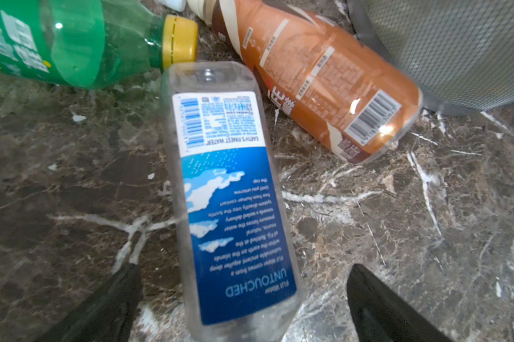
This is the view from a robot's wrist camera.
If the picture were rotated 90 degrees to the left, would the green plastic bottle seen at 59,29 sit above or below the blue label seen at 224,197?
A) below
B) above
-> A)
In standard image coordinates, where y grows downward, which of the green plastic bottle seen at 59,29 or the blue label seen at 224,197 has the larger y value?
A) the blue label
B) the green plastic bottle
-> A)
If this photo were rotated a quarter turn clockwise, which part would the green plastic bottle seen at 59,29 end up in, top or bottom?
A) top
B) bottom
-> A)
